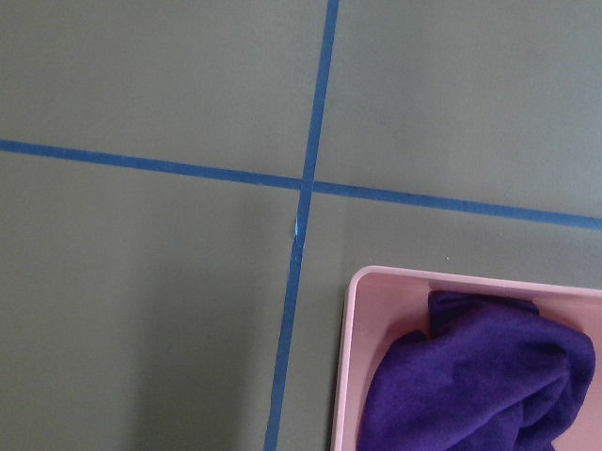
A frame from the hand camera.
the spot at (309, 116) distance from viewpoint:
392 mm.
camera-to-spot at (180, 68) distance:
396 mm.
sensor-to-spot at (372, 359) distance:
362 mm.
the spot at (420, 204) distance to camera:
383 mm.
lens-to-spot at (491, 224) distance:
382 mm.
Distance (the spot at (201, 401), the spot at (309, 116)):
263 mm.
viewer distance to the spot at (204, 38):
400 mm.
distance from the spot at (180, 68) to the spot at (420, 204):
249 mm.
